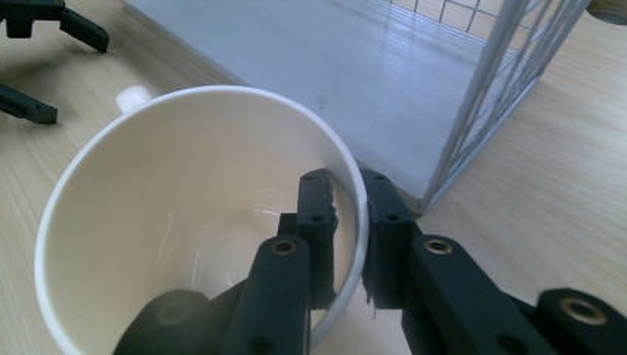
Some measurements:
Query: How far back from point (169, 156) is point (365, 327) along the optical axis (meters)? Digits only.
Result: 0.027
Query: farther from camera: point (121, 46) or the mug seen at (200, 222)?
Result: point (121, 46)
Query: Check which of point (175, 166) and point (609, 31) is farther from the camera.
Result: point (609, 31)
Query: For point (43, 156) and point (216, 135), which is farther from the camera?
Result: point (43, 156)
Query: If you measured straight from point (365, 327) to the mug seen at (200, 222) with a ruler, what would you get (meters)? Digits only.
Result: 0.103
